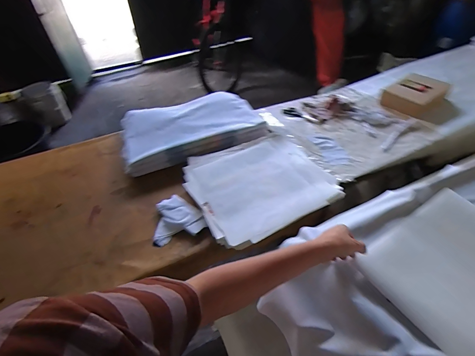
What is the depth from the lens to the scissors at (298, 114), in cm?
134.6
